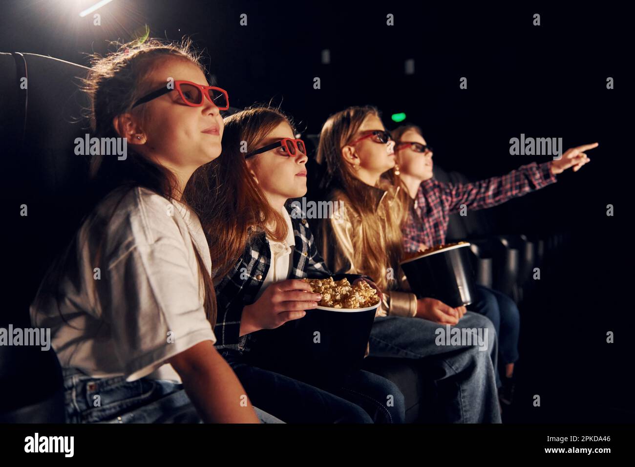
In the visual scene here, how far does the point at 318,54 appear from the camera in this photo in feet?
4.56

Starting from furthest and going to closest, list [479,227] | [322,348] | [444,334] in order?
[479,227] > [444,334] > [322,348]

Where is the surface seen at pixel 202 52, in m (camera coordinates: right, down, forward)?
(-0.21, -0.33, 0.90)

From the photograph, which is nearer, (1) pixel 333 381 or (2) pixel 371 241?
(1) pixel 333 381

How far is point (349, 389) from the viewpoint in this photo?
84 cm

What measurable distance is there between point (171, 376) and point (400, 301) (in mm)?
549

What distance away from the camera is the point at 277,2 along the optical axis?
121 centimetres

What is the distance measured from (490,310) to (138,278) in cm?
100

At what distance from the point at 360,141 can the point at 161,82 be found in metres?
0.55

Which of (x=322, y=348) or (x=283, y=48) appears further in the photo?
(x=283, y=48)

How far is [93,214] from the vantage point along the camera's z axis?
0.64 meters

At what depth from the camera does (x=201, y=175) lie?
79 centimetres

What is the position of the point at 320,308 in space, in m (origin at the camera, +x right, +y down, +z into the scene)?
(0.00, 0.11, 0.71)

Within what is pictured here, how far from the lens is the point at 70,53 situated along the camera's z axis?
1.07 m

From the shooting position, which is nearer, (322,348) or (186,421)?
(186,421)

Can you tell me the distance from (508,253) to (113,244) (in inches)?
57.7

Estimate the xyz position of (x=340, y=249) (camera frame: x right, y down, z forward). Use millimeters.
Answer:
(48, 34, 1042)

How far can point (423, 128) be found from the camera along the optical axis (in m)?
2.08

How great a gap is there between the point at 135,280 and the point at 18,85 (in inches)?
14.0

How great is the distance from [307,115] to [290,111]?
0.18 m

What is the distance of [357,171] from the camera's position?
3.77ft

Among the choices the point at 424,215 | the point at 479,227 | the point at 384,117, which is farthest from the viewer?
the point at 479,227
